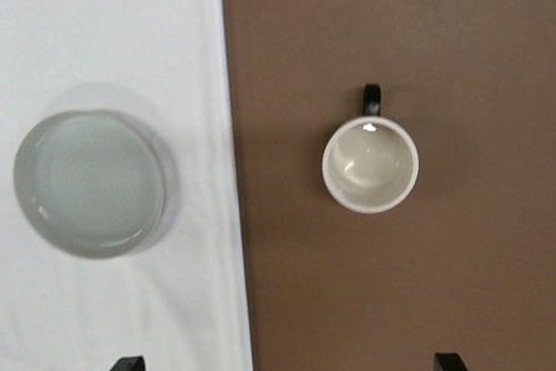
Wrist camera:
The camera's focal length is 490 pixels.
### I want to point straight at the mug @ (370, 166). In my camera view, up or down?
up

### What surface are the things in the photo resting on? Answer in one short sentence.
They rest on a flat brown surface with a white cloth covering the left side.

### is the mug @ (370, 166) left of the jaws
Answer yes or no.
No

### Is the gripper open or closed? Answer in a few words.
It is open

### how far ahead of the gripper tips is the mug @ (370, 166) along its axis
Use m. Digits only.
0.409

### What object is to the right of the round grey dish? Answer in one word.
Mug

